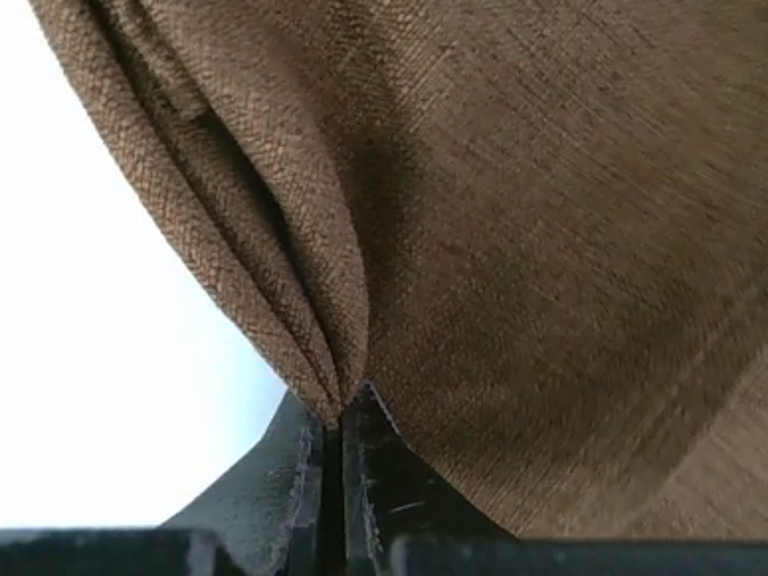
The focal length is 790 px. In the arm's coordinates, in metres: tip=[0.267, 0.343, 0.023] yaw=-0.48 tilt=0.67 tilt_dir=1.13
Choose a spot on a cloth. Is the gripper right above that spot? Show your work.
Cloth: pixel (573, 149)
Going straight down, the gripper lands at: (336, 346)
Gap right in the image ≈ 0.047 m
Gap up in the image ≈ 0.041 m
Image right, in the arm's axes = (cos(yaw), sin(yaw)) = (cos(-0.48), sin(-0.48)) = (0.887, -0.462)
Image up, in the arm's axes = (-sin(yaw), cos(yaw)) = (0.462, 0.887)
Move = gap right × image right + gap up × image up = 0.047 × (0.887, -0.462) + 0.041 × (0.462, 0.887) = (0.061, 0.015) m
New position = tip + move = (0.267, 0.343) + (0.061, 0.015) = (0.328, 0.358) m
Length of the move = √(0.061² + 0.015²) = 0.063 m
Lined up (within 0.02 m)? 0.063 ≥ 0.02, so no
